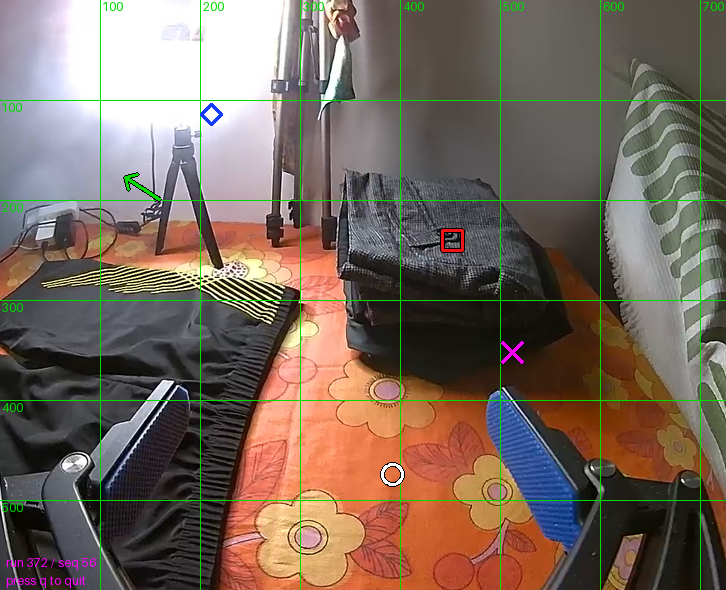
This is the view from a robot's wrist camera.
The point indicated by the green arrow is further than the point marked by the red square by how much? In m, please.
Around 0.194 metres.
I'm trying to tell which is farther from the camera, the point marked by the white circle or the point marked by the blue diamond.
The point marked by the blue diamond.
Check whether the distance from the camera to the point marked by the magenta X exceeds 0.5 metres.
No.
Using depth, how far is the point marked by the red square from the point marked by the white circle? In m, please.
Around 0.247 metres.
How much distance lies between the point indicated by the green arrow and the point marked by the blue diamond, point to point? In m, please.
Around 0.224 metres.
